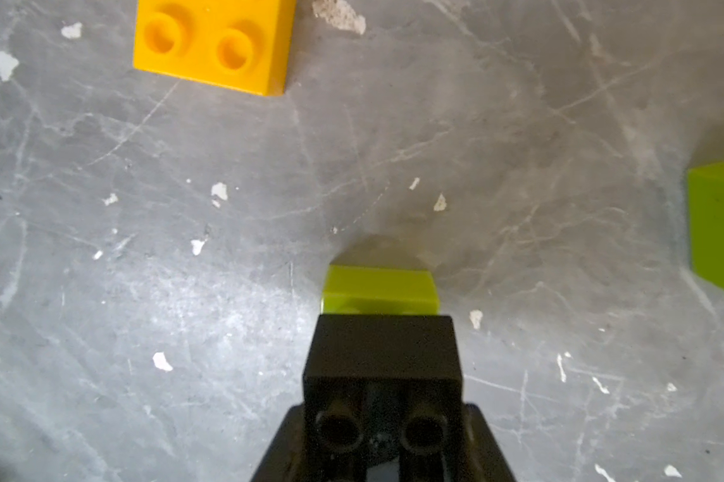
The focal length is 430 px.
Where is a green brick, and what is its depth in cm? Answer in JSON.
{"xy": [380, 289], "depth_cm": 11.7}
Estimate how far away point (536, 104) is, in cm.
12.4
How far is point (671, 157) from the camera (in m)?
0.13
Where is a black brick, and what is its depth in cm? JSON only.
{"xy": [383, 362], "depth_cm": 8.4}
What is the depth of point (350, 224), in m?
0.13
